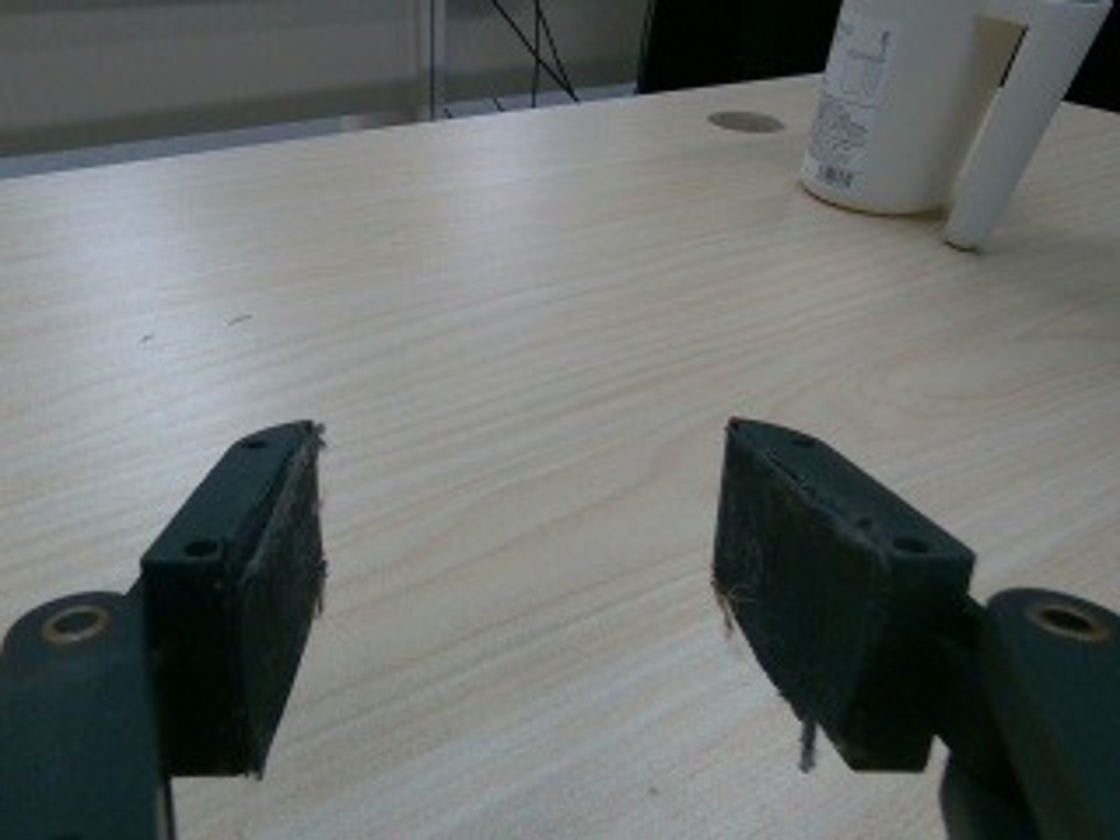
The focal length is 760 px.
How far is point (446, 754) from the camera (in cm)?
14.6
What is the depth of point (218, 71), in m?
1.359
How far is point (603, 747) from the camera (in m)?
0.148
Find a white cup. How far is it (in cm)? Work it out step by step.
Position in the image: (922, 54)
Endpoints: (830, 53), (1045, 128)
Apparent size = √((1045 − 830)² + (128 − 53)²) = 228 px
Real size ≈ 9.4 cm
Depth = focal length × real size ÷ apparent size = 760 × 9.4 ÷ 228 = 31.3 cm
